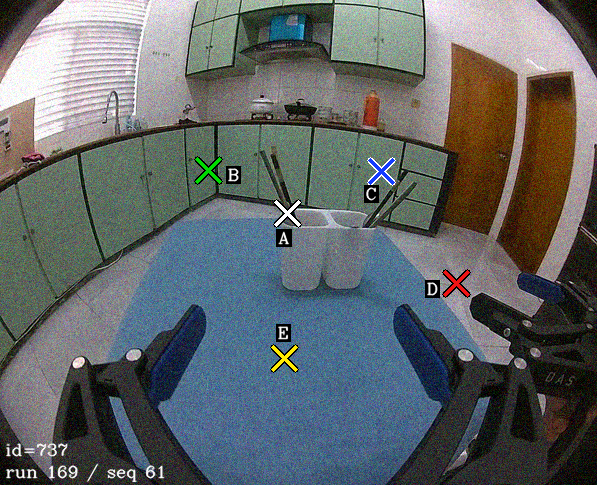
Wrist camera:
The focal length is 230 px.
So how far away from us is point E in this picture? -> ~0.27m
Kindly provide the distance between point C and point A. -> ~1.59m
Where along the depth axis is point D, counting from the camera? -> ~1.27m
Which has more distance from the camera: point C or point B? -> point B
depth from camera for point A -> ~0.33m
